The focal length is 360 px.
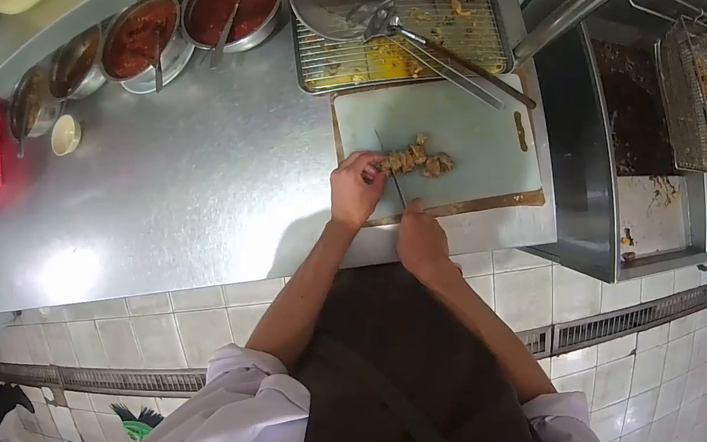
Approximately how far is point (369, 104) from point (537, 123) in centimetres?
32.4

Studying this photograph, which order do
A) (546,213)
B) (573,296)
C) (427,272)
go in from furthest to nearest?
(573,296)
(546,213)
(427,272)

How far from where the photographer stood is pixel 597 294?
4.745ft

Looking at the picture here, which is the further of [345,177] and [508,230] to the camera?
[508,230]

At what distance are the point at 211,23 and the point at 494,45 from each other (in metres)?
0.537

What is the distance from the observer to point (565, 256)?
2.493 feet

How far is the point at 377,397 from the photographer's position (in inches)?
10.66

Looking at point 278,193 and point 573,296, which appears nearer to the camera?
point 278,193

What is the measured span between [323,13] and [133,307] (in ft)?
5.648

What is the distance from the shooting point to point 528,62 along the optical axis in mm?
594

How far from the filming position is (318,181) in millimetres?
631

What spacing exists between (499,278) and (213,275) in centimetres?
124.9

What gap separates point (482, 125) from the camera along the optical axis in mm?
612

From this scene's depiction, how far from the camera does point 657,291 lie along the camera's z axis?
142.9 cm

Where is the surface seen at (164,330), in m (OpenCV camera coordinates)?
(-0.973, 0.522, 1.572)

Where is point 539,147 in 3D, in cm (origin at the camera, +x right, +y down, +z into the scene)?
(35.3, -15.0, 61.2)

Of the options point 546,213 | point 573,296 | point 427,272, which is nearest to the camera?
point 427,272

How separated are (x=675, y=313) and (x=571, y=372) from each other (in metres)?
0.829

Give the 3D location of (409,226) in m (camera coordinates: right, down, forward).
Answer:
(0.086, 0.008, 0.546)

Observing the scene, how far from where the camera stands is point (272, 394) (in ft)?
0.726

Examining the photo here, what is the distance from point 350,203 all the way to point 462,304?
0.743 feet

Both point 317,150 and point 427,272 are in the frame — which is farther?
point 317,150

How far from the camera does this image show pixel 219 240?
653 millimetres
